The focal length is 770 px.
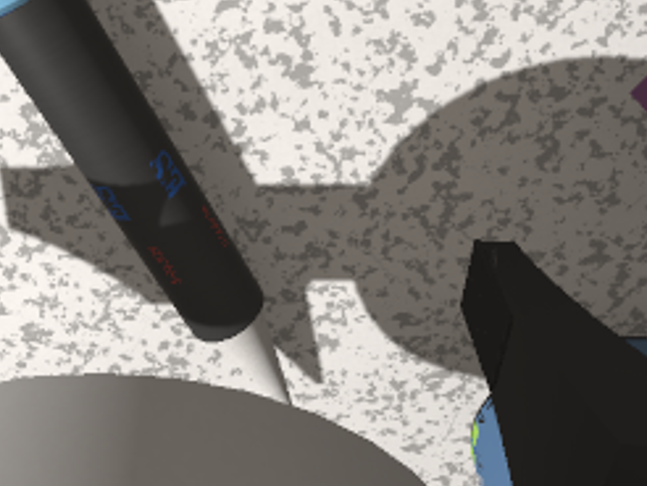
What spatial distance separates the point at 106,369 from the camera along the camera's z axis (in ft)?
0.525

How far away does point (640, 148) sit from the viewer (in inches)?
5.35

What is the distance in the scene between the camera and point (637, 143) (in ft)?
0.444

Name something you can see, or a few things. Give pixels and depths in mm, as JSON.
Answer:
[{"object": "marker", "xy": [111, 132], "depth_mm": 110}]

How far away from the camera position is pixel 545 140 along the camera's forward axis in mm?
134

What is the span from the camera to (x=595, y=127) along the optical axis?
5.22 inches
